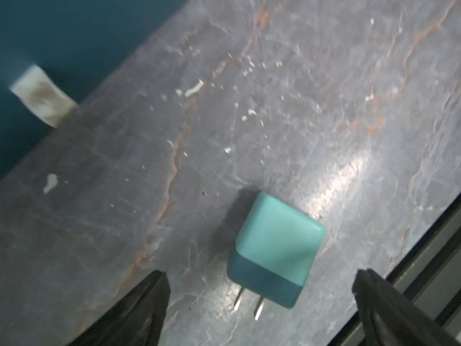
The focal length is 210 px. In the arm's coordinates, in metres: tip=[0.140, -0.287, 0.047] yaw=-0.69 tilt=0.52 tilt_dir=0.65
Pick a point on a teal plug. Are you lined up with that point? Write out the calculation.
Teal plug: at (278, 241)
Going straight down, the gripper lands at: (258, 266)
Error right in the picture ≈ 0.011 m
Error up in the picture ≈ 0.010 m
Picture right, in the arm's axes = (cos(yaw), sin(yaw)) = (cos(-0.69), sin(-0.69)) = (0.771, -0.637)
Picture up, in the arm's axes = (-sin(yaw), cos(yaw)) = (0.637, 0.771)
Move = error right × picture right + error up × picture up = 0.011 × (0.771, -0.637) + 0.010 × (0.637, 0.771) = (0.015, 0.001) m
Target = tip + move = (0.140, -0.287) + (0.015, 0.001) = (0.155, -0.286) m
Length of the move = √(0.015² + 0.001²) = 0.015 m
Lined up (within 0.02 m)? 0.015 < 0.02, so yes
